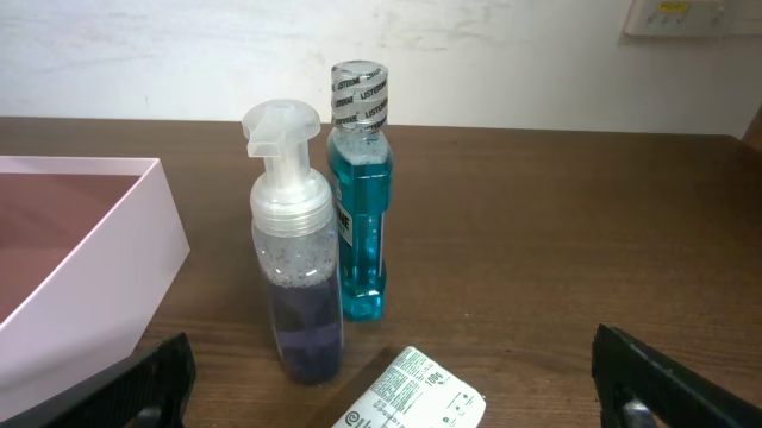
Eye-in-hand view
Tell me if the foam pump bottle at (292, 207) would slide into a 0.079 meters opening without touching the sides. Yes.
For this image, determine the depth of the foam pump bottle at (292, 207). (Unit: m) ~0.182 meters.
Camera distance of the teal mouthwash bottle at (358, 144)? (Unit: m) ~0.214 meters.
